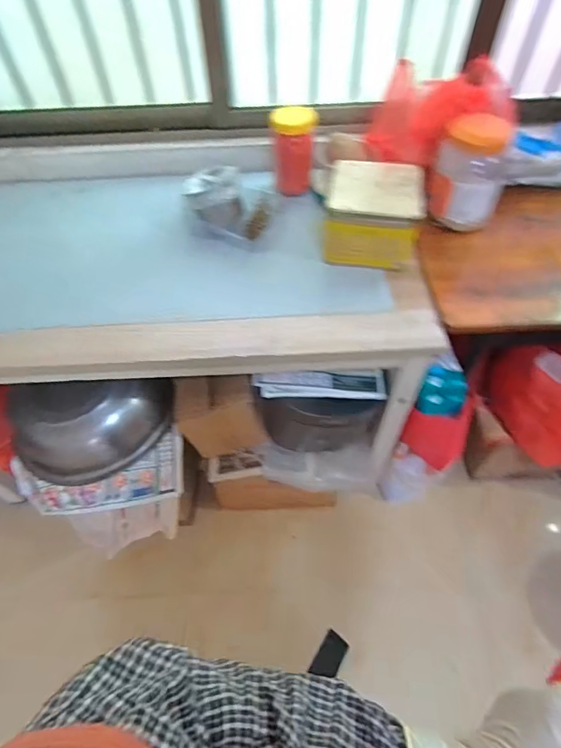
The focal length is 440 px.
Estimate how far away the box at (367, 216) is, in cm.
90.4
